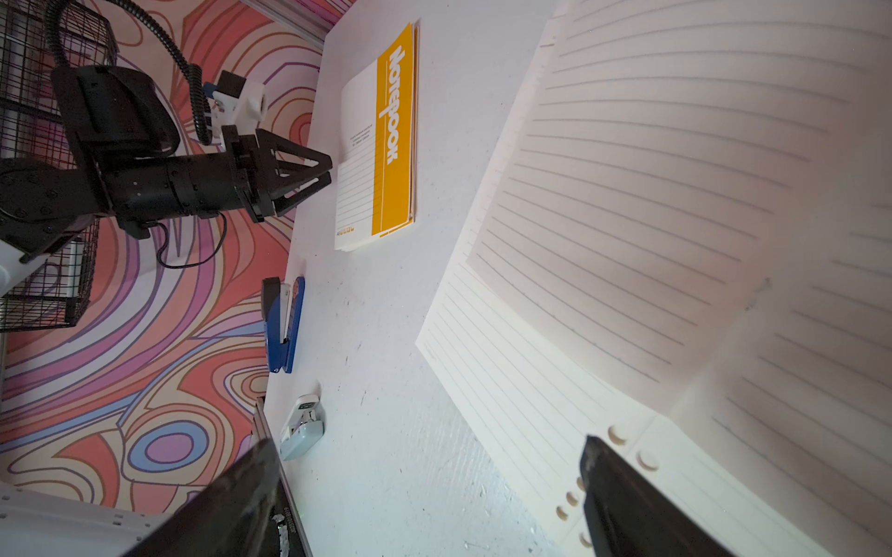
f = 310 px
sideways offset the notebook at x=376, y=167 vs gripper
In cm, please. left by 6.7 cm
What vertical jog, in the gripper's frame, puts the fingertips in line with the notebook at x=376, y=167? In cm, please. up by 3.6 cm
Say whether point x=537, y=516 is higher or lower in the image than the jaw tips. lower
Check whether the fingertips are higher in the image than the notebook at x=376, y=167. no
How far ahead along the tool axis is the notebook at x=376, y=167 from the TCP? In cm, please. 29.9 cm
